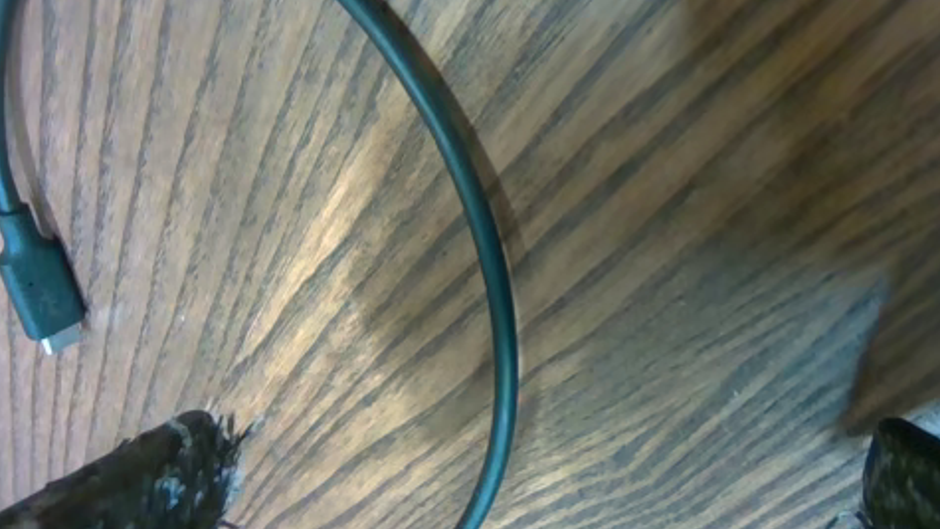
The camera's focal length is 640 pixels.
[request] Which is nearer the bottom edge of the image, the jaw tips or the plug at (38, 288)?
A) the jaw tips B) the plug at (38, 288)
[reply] A)
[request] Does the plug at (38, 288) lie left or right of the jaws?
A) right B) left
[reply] B)
